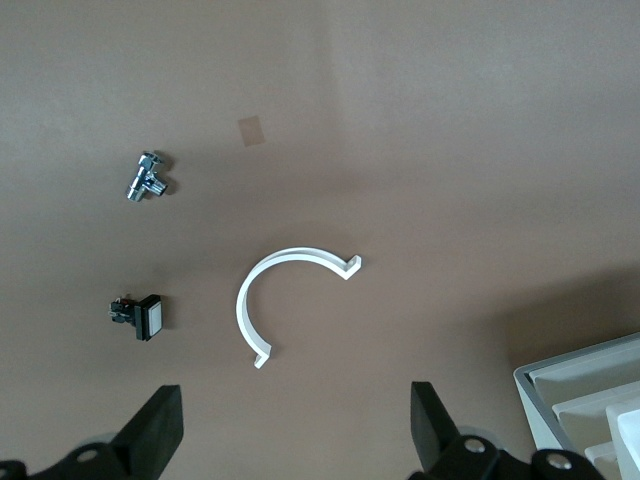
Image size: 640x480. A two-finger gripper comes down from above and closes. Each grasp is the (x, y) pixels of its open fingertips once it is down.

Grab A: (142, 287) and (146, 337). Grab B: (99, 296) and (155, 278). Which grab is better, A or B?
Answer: A

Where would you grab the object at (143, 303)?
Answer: [[105, 310], [168, 325]]

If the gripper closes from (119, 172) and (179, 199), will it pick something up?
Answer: Yes

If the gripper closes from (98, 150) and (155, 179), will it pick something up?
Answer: No

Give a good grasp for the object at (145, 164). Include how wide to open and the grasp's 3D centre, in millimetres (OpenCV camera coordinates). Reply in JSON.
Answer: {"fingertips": [[130, 169], [175, 194]], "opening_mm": 57, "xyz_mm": [-196, -72, 446]}

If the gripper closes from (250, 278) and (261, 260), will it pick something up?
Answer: No

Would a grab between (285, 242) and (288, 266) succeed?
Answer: Yes

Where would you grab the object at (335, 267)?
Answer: [[246, 262], [265, 277]]

